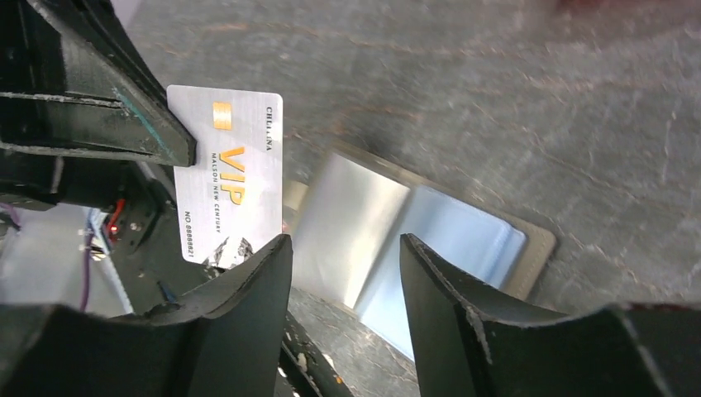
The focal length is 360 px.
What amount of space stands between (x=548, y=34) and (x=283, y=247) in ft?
0.66

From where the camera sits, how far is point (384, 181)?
0.778 ft

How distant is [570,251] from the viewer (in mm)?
183

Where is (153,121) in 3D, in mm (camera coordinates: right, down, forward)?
(-84, -33, 152)

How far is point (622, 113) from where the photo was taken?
182mm

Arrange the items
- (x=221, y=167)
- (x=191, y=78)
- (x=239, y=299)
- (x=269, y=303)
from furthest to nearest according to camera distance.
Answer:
1. (x=191, y=78)
2. (x=221, y=167)
3. (x=269, y=303)
4. (x=239, y=299)

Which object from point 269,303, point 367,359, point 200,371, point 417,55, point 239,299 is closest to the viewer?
point 200,371

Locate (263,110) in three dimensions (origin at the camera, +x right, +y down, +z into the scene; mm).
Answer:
(-35, -37, 146)

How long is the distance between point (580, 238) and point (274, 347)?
162 mm

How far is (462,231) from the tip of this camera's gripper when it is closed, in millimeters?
87

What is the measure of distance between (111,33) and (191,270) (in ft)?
0.80

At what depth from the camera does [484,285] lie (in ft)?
0.30

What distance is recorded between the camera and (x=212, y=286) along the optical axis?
0.09m

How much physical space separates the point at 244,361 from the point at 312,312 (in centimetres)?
19.1

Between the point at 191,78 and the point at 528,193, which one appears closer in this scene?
the point at 528,193

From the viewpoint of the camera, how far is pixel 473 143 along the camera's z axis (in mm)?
222

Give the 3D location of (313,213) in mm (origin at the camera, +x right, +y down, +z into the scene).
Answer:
(-24, 9, 242)

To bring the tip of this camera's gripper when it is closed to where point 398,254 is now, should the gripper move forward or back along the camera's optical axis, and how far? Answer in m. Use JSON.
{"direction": "forward", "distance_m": 0.076}

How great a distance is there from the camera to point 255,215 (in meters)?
0.16

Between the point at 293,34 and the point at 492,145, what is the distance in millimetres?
219

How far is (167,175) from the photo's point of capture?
0.41 m

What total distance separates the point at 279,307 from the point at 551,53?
0.21m

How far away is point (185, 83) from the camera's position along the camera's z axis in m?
0.42

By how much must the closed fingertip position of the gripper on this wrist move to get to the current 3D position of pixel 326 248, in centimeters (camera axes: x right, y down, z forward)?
(-1.4, 1.7, 9.9)

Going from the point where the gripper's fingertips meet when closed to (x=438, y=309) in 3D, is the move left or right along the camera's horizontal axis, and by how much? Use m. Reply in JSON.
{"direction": "right", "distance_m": 0.022}

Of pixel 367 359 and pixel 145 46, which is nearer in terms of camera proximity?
pixel 367 359

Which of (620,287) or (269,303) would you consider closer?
(269,303)
